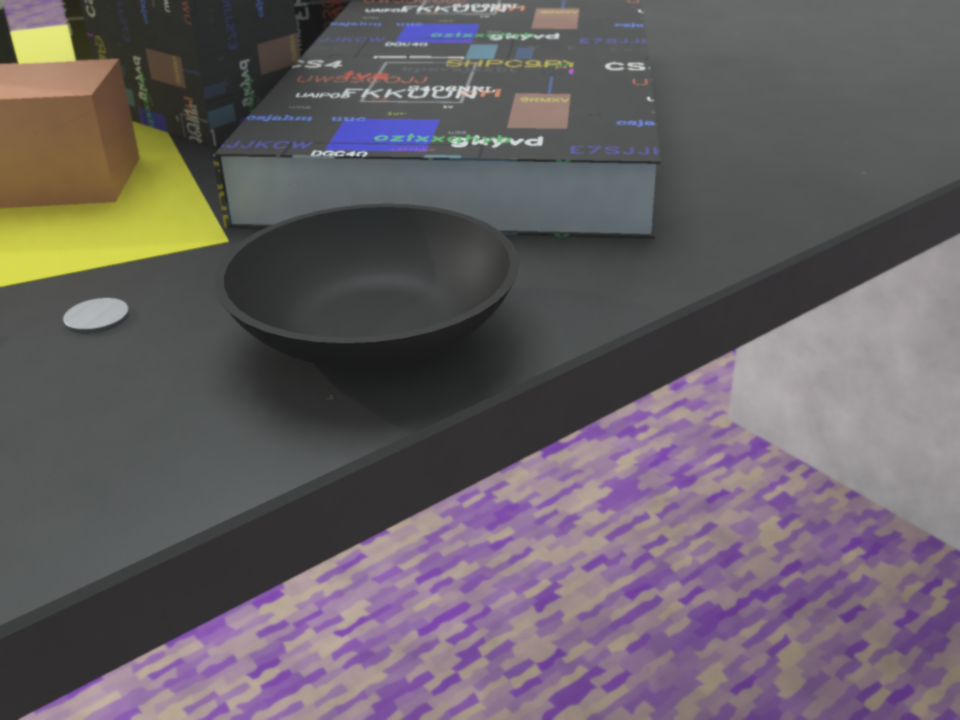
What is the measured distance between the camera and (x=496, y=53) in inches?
19.74

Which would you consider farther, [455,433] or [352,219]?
[352,219]

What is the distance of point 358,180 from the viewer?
395 millimetres

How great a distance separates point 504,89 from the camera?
0.453m

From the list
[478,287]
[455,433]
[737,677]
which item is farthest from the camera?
[737,677]

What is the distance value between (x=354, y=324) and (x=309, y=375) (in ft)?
0.089

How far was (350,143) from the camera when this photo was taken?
0.399 metres

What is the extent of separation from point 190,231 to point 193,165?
0.246 ft

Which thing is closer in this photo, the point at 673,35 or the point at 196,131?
the point at 196,131

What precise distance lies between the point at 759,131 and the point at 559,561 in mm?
825

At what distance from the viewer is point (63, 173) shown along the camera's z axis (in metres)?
0.425

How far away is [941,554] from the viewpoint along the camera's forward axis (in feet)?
4.033

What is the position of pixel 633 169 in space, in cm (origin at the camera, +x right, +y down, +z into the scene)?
(5.7, -7.1, 38.1)

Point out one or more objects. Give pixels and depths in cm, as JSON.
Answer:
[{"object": "book", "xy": [459, 119], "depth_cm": 42.0}, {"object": "bowl", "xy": [367, 283], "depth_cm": 35.7}]

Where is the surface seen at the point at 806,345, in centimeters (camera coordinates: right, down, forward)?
(42.0, -1.9, 131.2)

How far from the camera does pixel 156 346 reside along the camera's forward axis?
333 mm

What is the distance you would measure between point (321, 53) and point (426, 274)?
0.204 meters

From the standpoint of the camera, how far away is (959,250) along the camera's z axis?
109.8 cm
